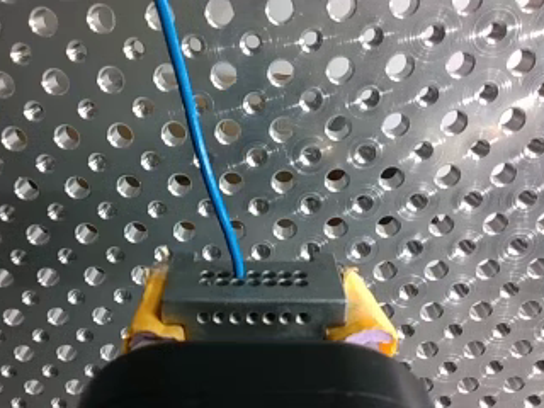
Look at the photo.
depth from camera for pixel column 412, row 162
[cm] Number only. 19.2
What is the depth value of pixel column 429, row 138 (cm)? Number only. 18.9
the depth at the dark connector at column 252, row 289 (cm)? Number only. 11.5
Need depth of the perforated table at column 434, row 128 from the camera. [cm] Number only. 18.8
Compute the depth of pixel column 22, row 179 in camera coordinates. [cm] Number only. 19.5
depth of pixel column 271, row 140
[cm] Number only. 18.9
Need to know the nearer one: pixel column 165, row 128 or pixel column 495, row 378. pixel column 165, row 128
